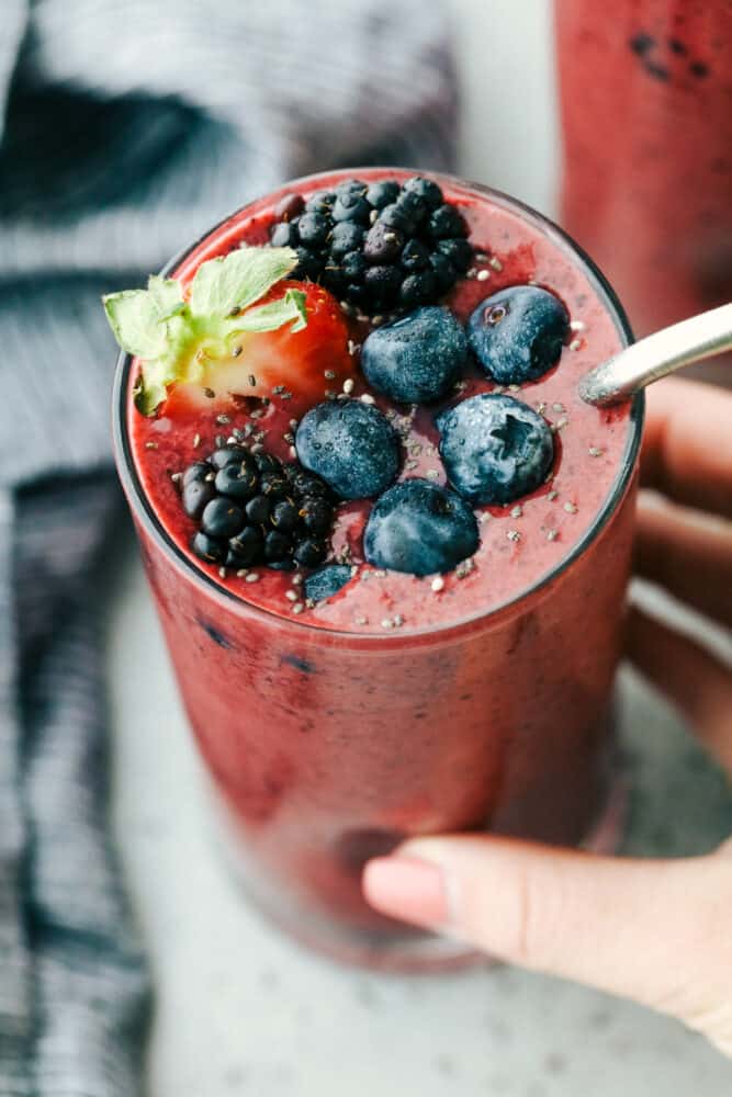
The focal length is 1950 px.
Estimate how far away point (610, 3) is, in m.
0.356
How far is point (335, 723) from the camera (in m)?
0.288
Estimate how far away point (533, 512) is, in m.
0.271
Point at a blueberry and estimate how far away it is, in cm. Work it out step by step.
Position in the image: (495, 448)
Opposite edges: (437, 421), (547, 472)
Size in the image = sqrt((547 - 437)^2 + (472 - 421)^2) = 121 px
True size ≈ 1.7 cm
Distance = focal length * true size / size in the image = 1950 * 1.7 / 121 = 27.4 cm
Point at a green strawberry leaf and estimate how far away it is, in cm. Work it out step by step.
Position in the image: (201, 318)
Opposite edges: (128, 353), (295, 263)
Size in the image = sqrt((295 - 128)^2 + (353 - 263)^2) = 190 px
True size ≈ 2.6 cm
Distance = focal length * true size / size in the image = 1950 * 2.6 / 190 = 26.7 cm
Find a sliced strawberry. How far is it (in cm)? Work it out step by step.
Position in the image: (278, 361)
Opposite edges: (161, 411), (348, 328)
Size in the image = sqrt((348 - 161)^2 + (411 - 328)^2) = 205 px
True size ≈ 2.9 cm
Distance = focal length * true size / size in the image = 1950 * 2.9 / 205 = 27.6 cm
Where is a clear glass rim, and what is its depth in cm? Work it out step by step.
Position in the image: (428, 631)
Opposite edges: (151, 539), (630, 341)
Size in the image = sqrt((630 - 151)^2 + (539 - 341)^2) = 518 px
True size ≈ 7.2 cm
Distance = focal length * true size / size in the image = 1950 * 7.2 / 518 = 27.1 cm
